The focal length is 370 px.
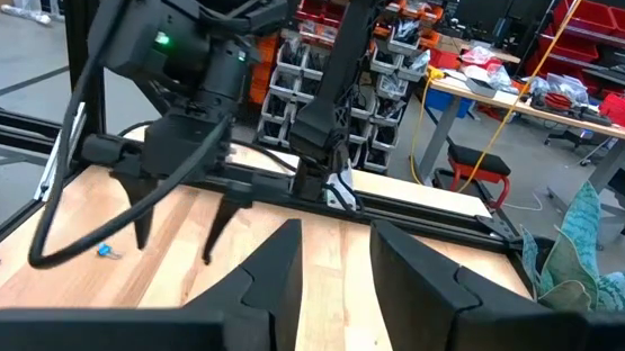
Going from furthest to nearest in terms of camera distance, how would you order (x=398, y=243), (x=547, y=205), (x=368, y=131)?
(x=547, y=205), (x=368, y=131), (x=398, y=243)

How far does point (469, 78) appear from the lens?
2200 millimetres

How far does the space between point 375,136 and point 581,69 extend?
281.6 cm

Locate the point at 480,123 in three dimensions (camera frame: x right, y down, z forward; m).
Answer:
(1.837, -0.576, 4.025)

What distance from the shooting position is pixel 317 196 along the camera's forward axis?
0.604 meters

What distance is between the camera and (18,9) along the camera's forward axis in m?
3.532

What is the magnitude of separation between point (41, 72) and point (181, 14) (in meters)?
3.278

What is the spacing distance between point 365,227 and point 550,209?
2.751m

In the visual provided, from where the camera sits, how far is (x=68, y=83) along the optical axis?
2689 millimetres

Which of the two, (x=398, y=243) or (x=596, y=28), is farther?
(x=596, y=28)

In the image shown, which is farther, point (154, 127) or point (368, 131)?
point (368, 131)

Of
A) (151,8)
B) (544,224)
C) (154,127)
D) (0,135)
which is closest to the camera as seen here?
(151,8)

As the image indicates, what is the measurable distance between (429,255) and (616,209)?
135.37 inches

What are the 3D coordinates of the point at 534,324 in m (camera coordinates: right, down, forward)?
(0.025, 0.017, 0.042)

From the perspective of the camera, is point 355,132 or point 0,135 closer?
point 0,135

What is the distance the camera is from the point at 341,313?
0.446 meters

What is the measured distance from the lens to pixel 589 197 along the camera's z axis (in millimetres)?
390

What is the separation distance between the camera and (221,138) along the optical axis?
286mm

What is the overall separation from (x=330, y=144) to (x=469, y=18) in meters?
4.375

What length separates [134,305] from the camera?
0.385 meters

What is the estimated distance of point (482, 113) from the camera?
433.9cm

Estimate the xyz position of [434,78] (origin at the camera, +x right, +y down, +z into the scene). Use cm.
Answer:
(70.9, -57.1, 213.6)

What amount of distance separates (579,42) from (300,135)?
460.1 centimetres
